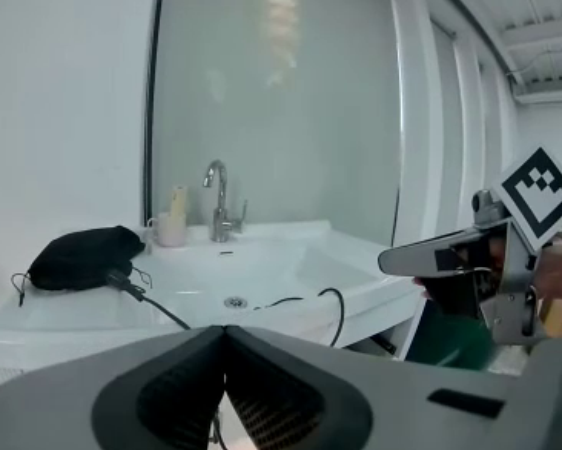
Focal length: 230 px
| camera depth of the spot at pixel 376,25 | 125.2 centimeters |
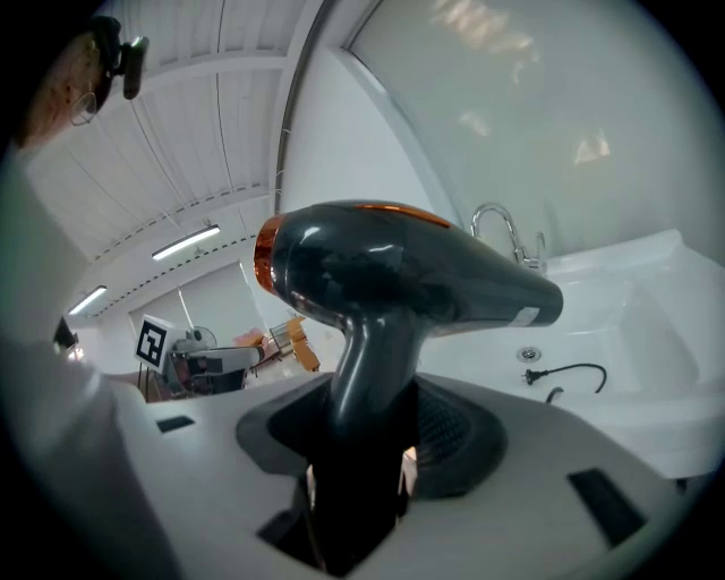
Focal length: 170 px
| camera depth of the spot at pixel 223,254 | 325.9 centimeters |
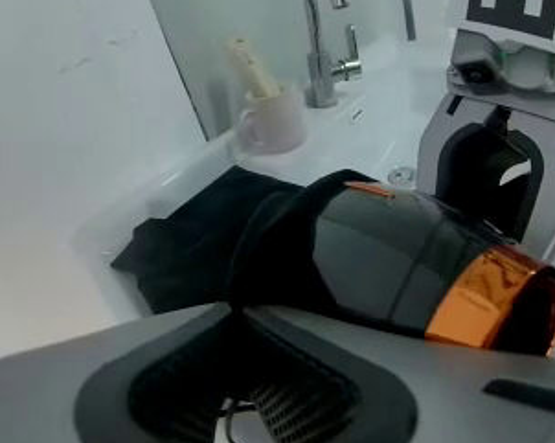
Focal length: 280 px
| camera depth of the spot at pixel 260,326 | 10.3 centimeters |
